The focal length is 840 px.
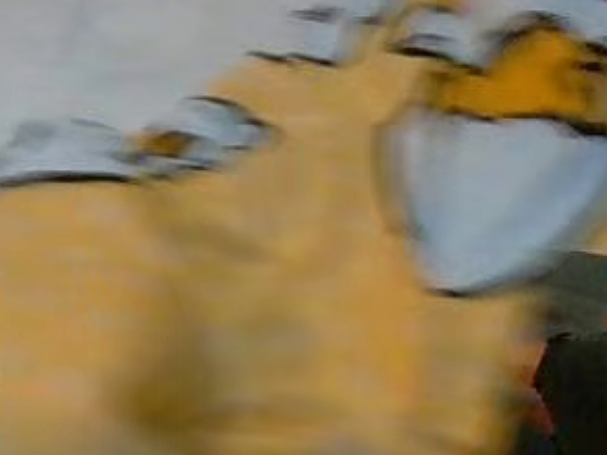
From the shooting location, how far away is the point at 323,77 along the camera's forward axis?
0.49 meters

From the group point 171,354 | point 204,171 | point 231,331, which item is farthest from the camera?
point 204,171

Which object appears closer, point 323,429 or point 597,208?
point 323,429

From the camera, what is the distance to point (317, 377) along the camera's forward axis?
0.32 metres

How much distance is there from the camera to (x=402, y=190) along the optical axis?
413 mm

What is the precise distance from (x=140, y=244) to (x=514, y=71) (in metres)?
0.26

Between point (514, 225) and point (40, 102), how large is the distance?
1.141 feet

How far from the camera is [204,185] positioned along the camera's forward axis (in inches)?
16.01

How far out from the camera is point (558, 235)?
381 mm

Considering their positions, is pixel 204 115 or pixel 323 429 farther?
pixel 204 115

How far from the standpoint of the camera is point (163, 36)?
25.57 inches

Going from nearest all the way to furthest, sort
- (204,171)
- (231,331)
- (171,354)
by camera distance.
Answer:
(171,354) → (231,331) → (204,171)

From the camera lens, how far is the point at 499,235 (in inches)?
15.03

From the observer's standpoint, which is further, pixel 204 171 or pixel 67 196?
pixel 204 171

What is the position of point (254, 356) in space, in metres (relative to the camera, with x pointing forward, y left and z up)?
(0.324, 0.019, -0.050)

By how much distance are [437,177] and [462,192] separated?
0.02 meters

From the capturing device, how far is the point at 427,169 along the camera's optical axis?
42.4cm

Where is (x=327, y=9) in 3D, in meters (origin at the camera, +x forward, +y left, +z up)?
(0.561, -0.014, 0.140)

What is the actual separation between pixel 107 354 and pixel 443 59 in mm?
315

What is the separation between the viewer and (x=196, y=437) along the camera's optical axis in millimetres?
289

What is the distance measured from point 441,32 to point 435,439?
28.3cm

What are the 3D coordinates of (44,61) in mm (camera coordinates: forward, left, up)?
(633, 197, 126)
